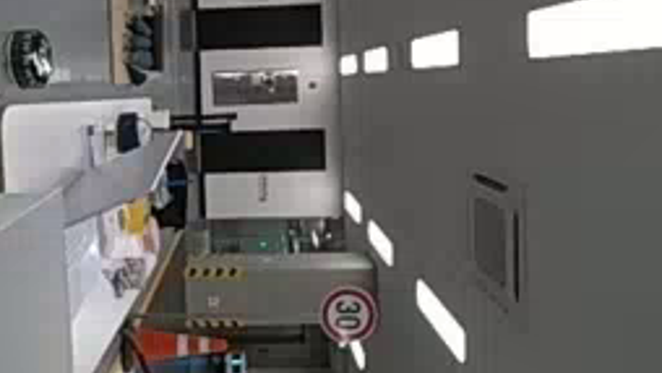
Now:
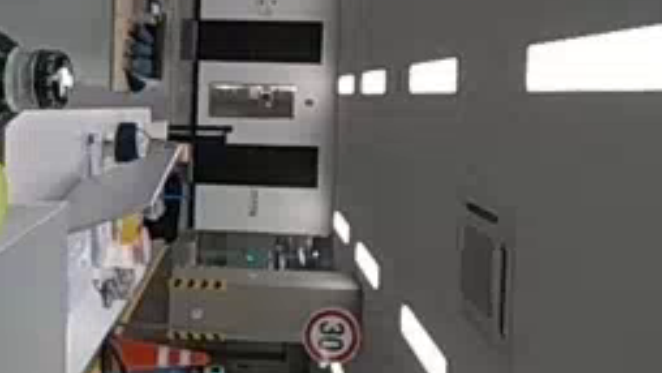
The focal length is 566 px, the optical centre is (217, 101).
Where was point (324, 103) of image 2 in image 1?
[327, 84]
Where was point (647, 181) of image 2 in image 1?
[654, 139]
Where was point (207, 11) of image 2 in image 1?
[204, 0]
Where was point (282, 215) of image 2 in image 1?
[293, 199]
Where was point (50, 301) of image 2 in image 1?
[52, 287]
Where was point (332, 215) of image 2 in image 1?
[342, 196]
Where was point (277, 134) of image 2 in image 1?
[282, 118]
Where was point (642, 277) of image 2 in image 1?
[654, 236]
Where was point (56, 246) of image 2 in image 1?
[53, 232]
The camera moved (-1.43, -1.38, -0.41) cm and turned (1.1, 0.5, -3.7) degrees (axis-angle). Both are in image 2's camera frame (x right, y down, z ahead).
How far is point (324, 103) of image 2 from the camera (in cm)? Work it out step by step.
Match in image 1: (327, 84)
Lens distortion: small
With the camera's turn undone = (327, 84) rotated by (-1.1, -0.5, 3.7) degrees = (322, 102)
Disparity in x = 322 - 324 = -2 px, too small to triangulate
Depth by eye ≈ 759.6 cm
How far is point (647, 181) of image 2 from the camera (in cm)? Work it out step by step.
Match in image 1: (654, 139)
Lens distortion: small
With the camera's turn undone = (654, 139) rotated by (-1.1, -0.5, 3.7) degrees = (643, 177)
Disparity in x = 643 - 647 = -4 px, too small to triangulate
Depth by eye ≈ 191.5 cm
